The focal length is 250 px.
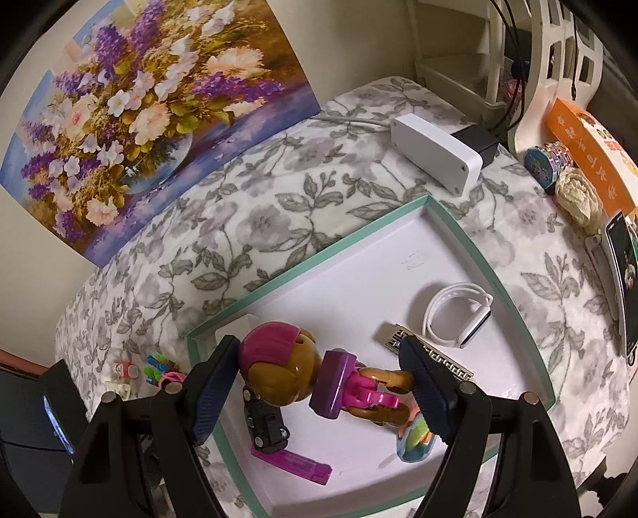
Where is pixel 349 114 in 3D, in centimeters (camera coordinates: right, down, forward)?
(4.8, -24.7, 31.9)

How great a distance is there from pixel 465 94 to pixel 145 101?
1.680 feet

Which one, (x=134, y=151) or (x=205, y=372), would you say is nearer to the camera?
(x=205, y=372)

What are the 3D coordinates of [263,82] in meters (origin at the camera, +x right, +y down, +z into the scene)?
(-0.080, -0.281, 0.271)

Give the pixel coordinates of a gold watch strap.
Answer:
(431, 354)

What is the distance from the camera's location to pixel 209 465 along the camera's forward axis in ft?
0.66

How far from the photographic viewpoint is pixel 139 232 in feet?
1.27

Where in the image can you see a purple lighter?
(295, 462)

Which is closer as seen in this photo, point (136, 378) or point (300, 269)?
point (300, 269)

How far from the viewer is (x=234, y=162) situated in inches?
13.95

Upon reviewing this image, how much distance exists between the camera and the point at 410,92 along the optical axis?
306mm

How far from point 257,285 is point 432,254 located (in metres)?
0.18

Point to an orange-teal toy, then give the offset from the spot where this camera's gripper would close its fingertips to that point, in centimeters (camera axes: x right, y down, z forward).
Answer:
(414, 438), offset (5.6, 6.0, -1.8)

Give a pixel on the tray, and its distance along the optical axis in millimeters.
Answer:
(319, 255), 218 millimeters

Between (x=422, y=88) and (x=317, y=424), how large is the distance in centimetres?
50.6

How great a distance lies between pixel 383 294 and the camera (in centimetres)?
21.4

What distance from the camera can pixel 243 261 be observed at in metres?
0.28

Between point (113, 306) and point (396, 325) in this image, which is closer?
point (396, 325)

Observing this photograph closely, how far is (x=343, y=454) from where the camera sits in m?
0.17

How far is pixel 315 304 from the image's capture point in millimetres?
230

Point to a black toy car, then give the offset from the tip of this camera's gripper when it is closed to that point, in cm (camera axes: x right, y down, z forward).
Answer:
(264, 422), offset (-4.7, 9.2, 5.0)

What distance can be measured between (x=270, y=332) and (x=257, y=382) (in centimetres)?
2.2

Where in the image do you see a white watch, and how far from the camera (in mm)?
(458, 314), 187 mm
